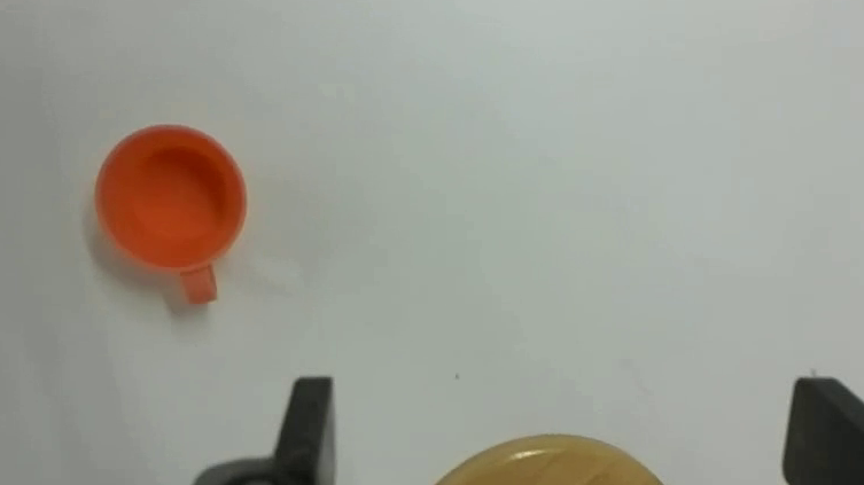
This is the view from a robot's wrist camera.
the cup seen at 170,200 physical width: 6 cm
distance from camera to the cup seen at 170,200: 36 cm
